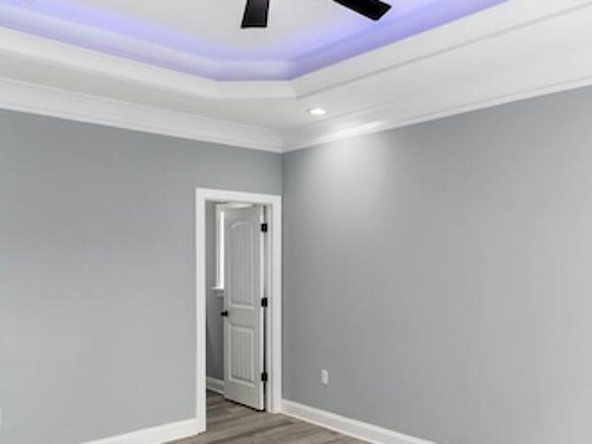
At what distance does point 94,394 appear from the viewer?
4447mm

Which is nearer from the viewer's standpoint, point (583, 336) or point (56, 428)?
point (583, 336)

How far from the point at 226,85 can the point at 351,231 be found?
153 centimetres

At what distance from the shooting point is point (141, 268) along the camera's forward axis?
474cm

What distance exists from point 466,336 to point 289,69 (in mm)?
2379

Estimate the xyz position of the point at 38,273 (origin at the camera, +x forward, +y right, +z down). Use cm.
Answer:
(430, -179, 39)

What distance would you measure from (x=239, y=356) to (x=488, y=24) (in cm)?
420

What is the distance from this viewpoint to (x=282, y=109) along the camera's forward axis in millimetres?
4583

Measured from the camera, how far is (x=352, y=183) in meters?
4.80

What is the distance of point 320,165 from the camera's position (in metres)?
5.17

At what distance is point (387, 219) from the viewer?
444 centimetres

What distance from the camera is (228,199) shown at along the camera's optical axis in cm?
524

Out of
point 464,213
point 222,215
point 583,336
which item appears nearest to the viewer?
point 583,336

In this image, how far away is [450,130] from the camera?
3.98 metres

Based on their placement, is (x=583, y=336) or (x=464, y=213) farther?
(x=464, y=213)

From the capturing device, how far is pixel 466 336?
3743mm

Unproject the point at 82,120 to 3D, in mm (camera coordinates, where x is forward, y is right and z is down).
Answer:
(4539, -1544, -738)

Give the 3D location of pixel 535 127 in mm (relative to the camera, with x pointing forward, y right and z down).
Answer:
(3415, 1570, -626)

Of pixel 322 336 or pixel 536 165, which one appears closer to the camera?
pixel 536 165

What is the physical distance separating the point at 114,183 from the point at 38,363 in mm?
1450

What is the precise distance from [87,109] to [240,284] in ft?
7.23

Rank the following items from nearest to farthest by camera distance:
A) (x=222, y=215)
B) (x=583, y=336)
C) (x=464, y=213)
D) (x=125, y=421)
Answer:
(x=583, y=336) < (x=464, y=213) < (x=125, y=421) < (x=222, y=215)

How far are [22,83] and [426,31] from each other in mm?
2802
